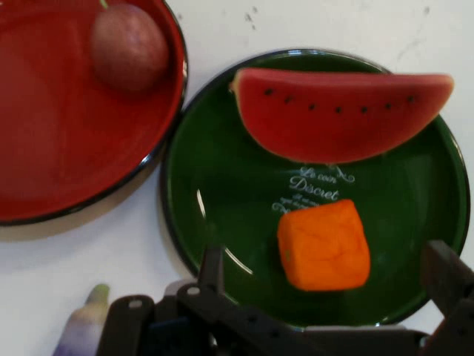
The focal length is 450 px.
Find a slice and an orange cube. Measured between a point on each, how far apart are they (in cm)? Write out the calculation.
Slice: at (306, 116), depth ≈ 31.7 cm
Orange cube: at (324, 255), depth ≈ 28.0 cm
Difference in the image plane ≈ 9.2 cm
Depth difference = 31.7 − 28.0 = 3.7 cm
Straight-line distance = √(difference in the image plane² + depth difference²) = √(9.2² + 3.7²) = 9.9 cm
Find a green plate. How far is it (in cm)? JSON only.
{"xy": [227, 192], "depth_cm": 34.9}
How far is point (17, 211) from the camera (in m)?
0.312
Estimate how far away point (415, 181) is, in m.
0.354
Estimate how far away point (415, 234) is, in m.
0.340
